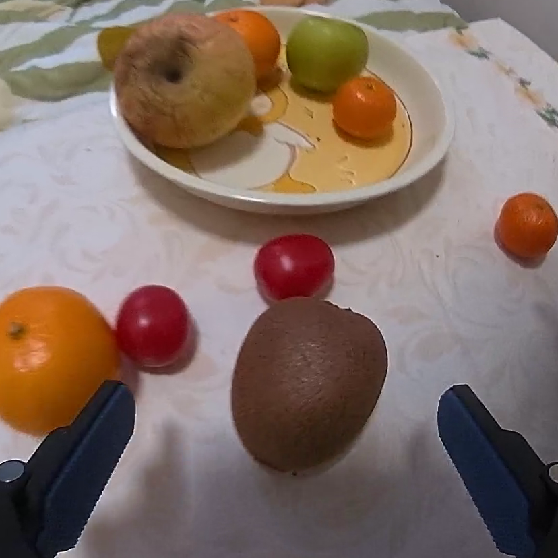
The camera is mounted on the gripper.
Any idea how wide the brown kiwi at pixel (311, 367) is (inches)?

2.0 in

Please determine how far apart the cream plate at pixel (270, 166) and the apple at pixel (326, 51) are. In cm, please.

8.1 cm

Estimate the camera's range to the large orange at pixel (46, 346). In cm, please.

11.8 cm

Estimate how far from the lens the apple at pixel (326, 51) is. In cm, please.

21.9 cm

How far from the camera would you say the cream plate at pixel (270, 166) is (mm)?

216 mm

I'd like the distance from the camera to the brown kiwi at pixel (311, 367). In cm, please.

13.0 cm

